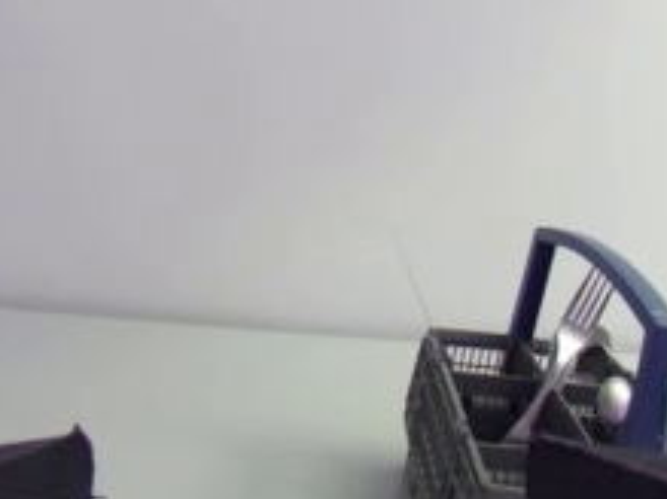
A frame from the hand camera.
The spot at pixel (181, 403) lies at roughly 59.1 cm from the camera.
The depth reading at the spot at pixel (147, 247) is 75.5 cm.
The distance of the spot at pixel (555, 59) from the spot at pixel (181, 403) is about 56.8 cm.
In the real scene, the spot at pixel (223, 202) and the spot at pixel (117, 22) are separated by 23.1 cm, point to point.
